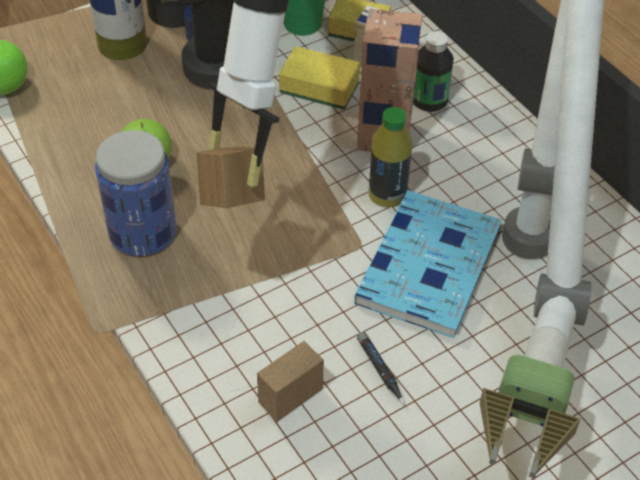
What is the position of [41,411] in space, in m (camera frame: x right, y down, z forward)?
(-0.582, 0.358, 2.337)

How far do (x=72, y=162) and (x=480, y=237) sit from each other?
571mm

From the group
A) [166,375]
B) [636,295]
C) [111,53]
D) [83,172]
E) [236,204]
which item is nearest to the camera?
[236,204]

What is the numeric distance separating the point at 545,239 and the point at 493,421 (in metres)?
0.360

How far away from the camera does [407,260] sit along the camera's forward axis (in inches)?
56.11

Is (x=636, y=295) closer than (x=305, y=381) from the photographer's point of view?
No

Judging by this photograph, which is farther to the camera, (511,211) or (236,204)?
(511,211)

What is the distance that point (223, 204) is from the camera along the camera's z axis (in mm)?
1207

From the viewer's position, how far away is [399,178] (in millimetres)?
1468

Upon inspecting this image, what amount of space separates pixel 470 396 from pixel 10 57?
81.0cm

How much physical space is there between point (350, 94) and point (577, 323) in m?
0.531

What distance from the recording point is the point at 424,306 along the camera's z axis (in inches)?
54.26

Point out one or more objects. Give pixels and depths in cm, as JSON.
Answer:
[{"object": "sponge", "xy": [319, 77], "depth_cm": 161.8}, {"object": "book", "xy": [428, 263], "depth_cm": 142.2}]

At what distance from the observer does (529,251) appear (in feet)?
4.717

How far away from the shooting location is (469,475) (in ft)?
4.100

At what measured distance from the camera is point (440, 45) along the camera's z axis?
1.553 m

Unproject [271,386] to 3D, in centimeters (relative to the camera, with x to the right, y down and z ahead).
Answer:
(-5.4, 16.3, 124.7)

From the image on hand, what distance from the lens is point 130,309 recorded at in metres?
1.391
